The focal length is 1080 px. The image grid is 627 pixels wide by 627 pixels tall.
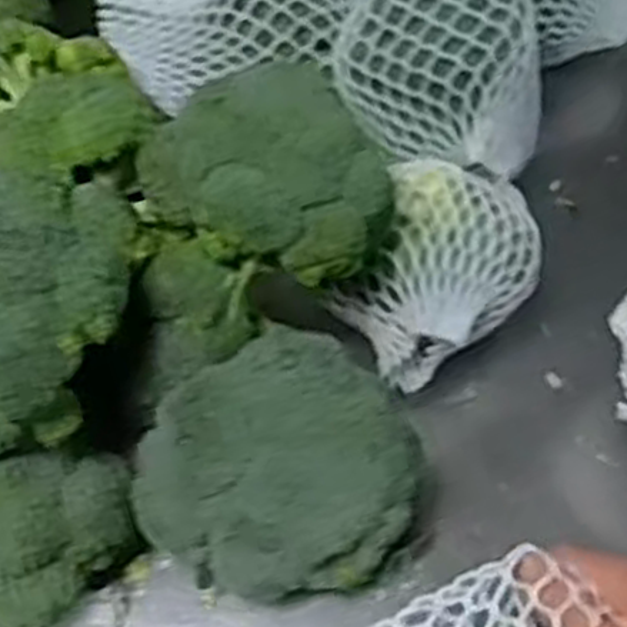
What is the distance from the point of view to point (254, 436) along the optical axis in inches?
19.35

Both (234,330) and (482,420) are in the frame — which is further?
(482,420)

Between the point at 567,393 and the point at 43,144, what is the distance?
1.044 ft

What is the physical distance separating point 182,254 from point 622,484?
0.275 m

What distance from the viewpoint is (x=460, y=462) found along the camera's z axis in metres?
0.620

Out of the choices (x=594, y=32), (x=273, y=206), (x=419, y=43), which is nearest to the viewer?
(x=273, y=206)

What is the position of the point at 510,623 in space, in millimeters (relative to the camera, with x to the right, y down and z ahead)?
(77, 121, 417)

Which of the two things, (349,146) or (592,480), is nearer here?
(349,146)

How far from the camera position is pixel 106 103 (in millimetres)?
535

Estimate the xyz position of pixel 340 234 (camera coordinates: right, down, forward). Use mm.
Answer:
(12, -36, 503)

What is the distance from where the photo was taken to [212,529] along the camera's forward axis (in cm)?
51.1

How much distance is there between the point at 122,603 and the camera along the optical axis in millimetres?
562

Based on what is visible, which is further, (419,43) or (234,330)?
(419,43)

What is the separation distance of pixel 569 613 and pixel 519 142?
298 mm

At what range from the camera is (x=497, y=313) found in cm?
58.1

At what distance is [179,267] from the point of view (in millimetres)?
519

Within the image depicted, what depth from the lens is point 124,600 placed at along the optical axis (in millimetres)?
562

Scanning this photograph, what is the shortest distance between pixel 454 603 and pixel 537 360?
0.792ft

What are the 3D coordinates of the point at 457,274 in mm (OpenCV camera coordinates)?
(74, -19, 556)

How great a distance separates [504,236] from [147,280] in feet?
0.613

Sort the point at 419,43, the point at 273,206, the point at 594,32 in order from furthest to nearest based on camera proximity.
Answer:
the point at 594,32, the point at 419,43, the point at 273,206

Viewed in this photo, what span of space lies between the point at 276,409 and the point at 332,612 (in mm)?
134

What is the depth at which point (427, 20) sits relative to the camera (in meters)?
0.587
